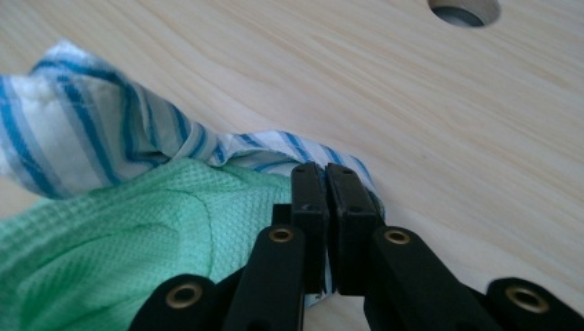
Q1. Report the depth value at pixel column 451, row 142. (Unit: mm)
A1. 158 mm from the camera.

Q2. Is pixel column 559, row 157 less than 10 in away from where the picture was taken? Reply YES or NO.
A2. YES

